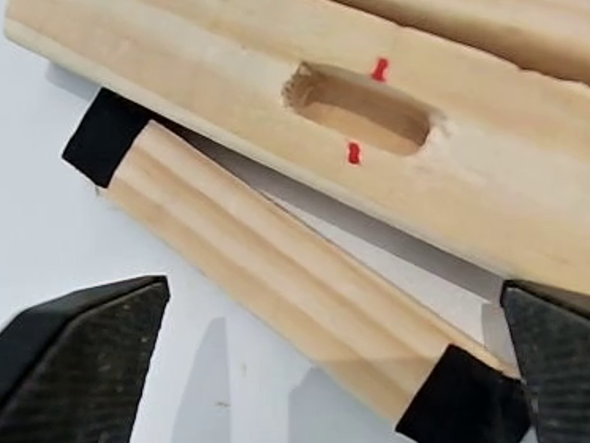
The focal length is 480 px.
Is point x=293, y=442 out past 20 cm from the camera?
no
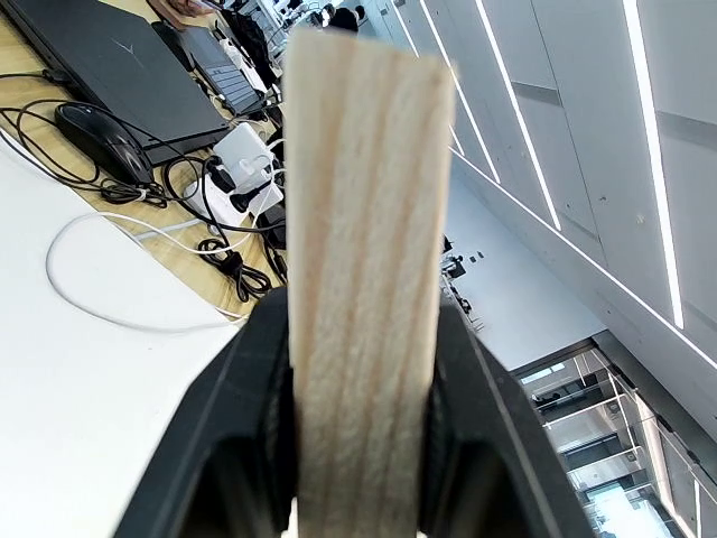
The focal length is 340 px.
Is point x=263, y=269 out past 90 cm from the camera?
no
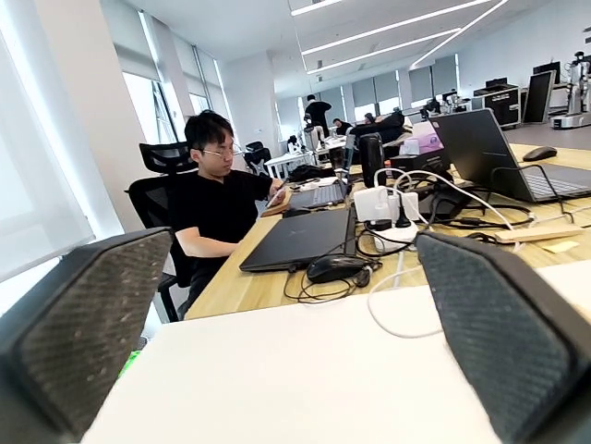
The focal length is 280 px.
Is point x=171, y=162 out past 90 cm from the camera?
yes
